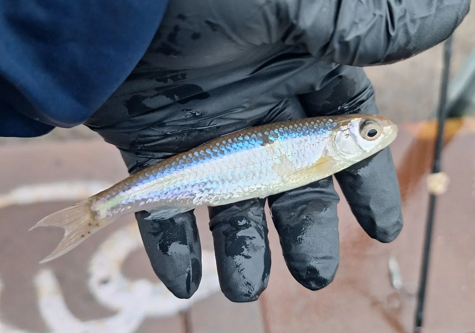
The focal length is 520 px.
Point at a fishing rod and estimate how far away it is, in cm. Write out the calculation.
Pixel: (432, 194)
Endpoints: (418, 332), (451, 35)
Size in pixels = √((451 − 418)² + (332 − 35)²) = 299 px
Physical size ≈ 20.0 cm
Distance = focal length × physical size / size in pixels = 520 × 20.0 / 299 = 34.8 cm
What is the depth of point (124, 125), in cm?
28.2
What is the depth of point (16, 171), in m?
0.393
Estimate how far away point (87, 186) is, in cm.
39.1
